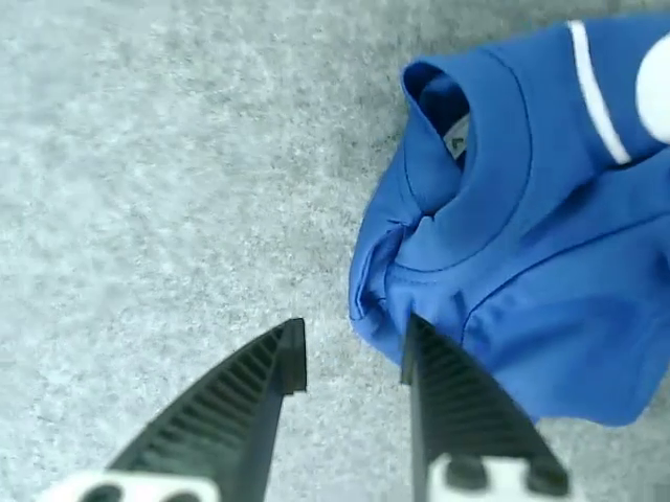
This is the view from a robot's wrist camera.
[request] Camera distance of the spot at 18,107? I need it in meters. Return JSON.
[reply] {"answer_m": 0.212}
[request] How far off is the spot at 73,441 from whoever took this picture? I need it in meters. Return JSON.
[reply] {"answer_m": 0.256}
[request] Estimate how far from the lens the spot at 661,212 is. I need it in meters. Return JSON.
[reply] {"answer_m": 0.161}
